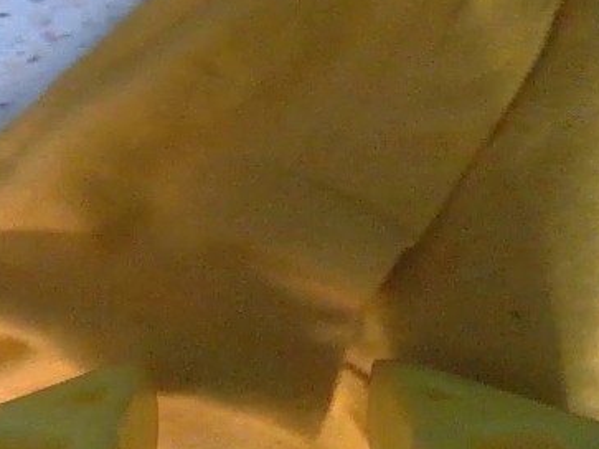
Figure out whether the fabric at (441, 109) lies left or right of the hand. Reply in plain English.
Right.
After a 60 millimeters push forward along its pointing axis, is the end effector still shy of the fabric at (441, 109)?
nope
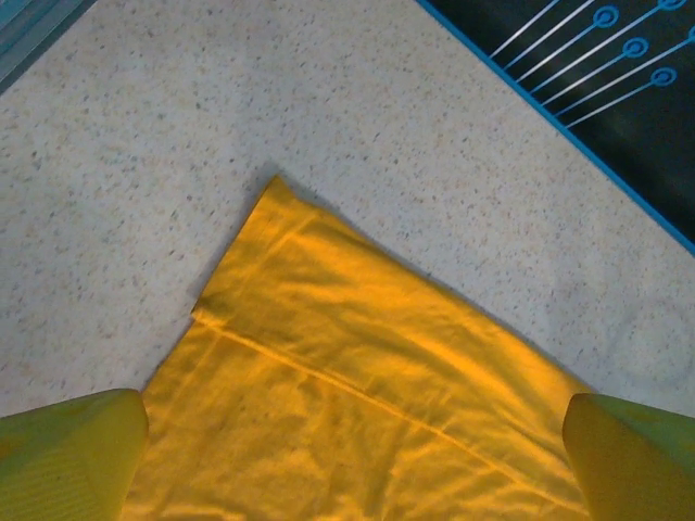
Figure out whether the cloth at (331, 388) lies left or right of the hand. Reply in plain English.
Left.
After a 200 millimeters push forward along its pointing axis, is the end effector still shy of the cloth at (331, 388)?
nope
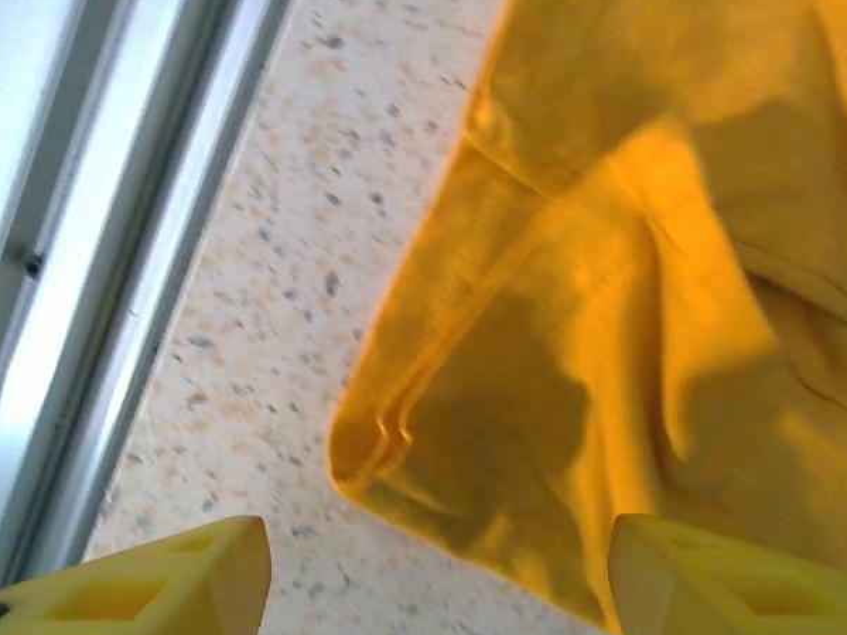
Figure out whether the fabric at (631, 317) lies left or right of the hand. Reply in plain English.
Right.
After a 30 millimeters push forward along its pointing axis, is the end effector still shy of the fabric at (631, 317)?
yep
